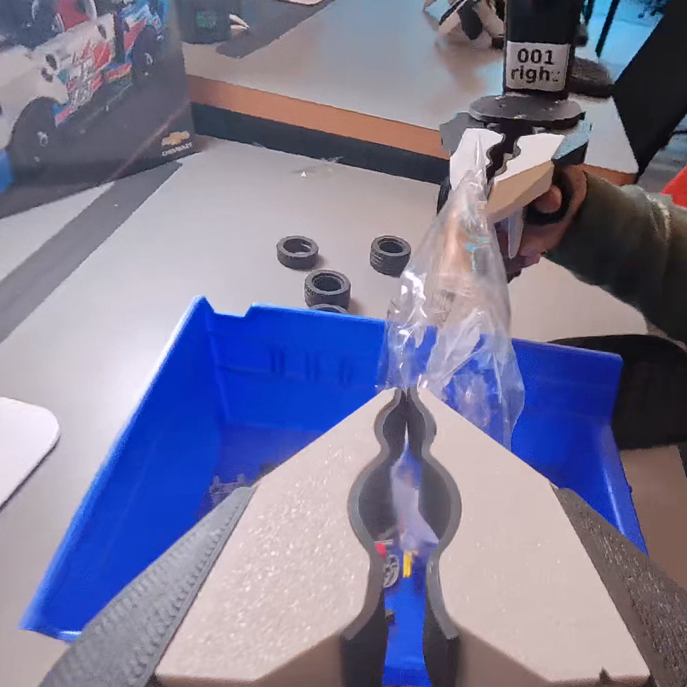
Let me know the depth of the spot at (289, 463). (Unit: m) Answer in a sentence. Relative to the camera, the spot at (289, 463) sits at a depth of 0.102 meters.
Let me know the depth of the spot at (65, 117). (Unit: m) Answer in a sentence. Relative to the camera, the spot at (65, 117) sits at a depth of 0.615 meters.
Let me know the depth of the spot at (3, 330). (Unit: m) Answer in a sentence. Relative to the camera, the spot at (3, 330) sits at a depth of 0.470 meters.
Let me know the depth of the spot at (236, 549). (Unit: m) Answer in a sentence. Relative to the camera, the spot at (236, 549) sits at a depth of 0.081 meters.
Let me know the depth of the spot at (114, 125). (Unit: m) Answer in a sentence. Relative to the camera, the spot at (114, 125) sits at a depth of 0.662 meters.
